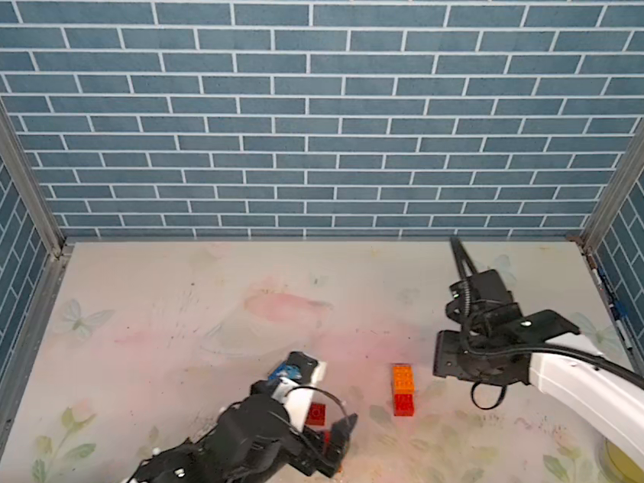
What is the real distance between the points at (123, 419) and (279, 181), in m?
0.55
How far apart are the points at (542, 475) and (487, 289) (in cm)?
40.4
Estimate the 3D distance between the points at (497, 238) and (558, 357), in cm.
73.8
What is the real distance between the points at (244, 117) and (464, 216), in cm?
52.4
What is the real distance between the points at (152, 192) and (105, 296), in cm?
23.8
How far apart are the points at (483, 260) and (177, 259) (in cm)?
66.0
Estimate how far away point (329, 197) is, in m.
1.19
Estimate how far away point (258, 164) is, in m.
1.11
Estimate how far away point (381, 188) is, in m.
1.17
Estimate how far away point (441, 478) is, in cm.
90.1
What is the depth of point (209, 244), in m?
1.24
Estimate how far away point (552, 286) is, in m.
1.18
